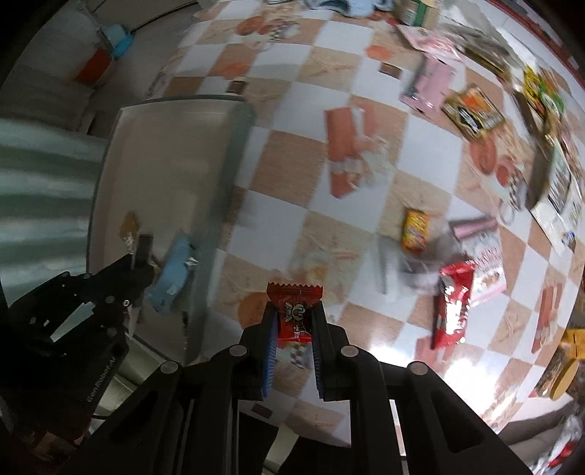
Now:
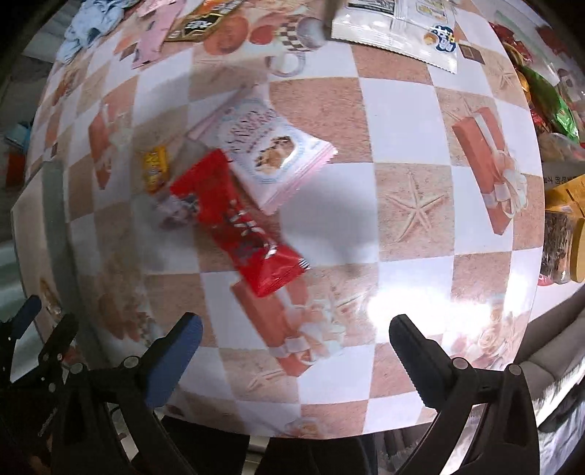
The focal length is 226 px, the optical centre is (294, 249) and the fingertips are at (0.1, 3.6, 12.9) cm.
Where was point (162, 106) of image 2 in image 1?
[432, 176]
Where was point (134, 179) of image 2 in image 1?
[385, 219]
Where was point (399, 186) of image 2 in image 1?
[511, 314]
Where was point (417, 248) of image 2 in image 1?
[501, 347]
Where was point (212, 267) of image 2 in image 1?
[416, 322]
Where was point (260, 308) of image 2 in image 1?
[425, 356]
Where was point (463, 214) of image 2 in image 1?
[525, 337]
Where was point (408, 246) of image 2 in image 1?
[499, 345]
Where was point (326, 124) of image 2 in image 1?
[507, 268]
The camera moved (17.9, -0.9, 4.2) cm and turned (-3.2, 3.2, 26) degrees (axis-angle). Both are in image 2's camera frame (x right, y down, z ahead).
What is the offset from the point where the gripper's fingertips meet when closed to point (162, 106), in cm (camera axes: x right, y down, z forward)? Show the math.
Same point in image 1: (432, 176)
Lens distortion: too large to triangulate
Depth ≈ 13.1 cm
Right of the camera ≈ -10.5 cm
Down from the camera ≈ -11.5 cm
From the fingertips = (right, down, depth) - fingertips = (-10.5, -11.5, 13.1) - (0.1, 3.6, 12.9) = (-10.6, -15.1, 0.2) cm
Between the fingers? no
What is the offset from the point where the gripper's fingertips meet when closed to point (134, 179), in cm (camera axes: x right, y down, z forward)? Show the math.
Same point in image 1: (385, 219)
Lens distortion: too large to triangulate
Depth ≈ 14.4 cm
Right of the camera ≈ -13.1 cm
Down from the camera ≈ -5.7 cm
From the fingertips = (right, down, depth) - fingertips = (-13.1, -5.7, 14.4) - (0.1, 3.6, 12.9) = (-13.2, -9.3, 1.5) cm
Between the fingers? no
